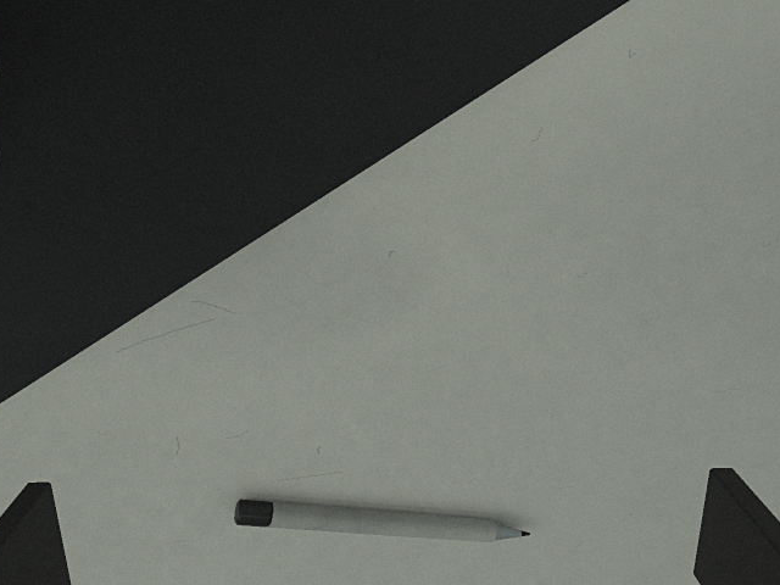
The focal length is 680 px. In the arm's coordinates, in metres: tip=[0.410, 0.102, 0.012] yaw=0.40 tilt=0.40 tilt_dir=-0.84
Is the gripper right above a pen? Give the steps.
Pen: at (369, 522)
Where the gripper would land: (324, 180)
Offset right in the picture: about 0.008 m
Offset up in the picture: about -0.165 m
Picture right, in the arm's axes = (cos(yaw), sin(yaw)) = (cos(0.40), sin(0.40)) = (0.921, 0.389)
Picture up, in the arm's axes = (-sin(yaw), cos(yaw)) = (-0.389, 0.921)
Move = offset right * picture right + offset up * picture up = 0.008 * (0.921, 0.389) + (-0.165) * (-0.389, 0.921) = (0.072, -0.149) m
Goal = tip + move = (0.410, 0.102) + (0.072, -0.149) = (0.482, -0.047) m
Length of the move = sqrt(0.072^2 + (-0.149)^2) = 0.165 m
Lined up (within 0.02 m)? 0.165 >= 0.02, so no
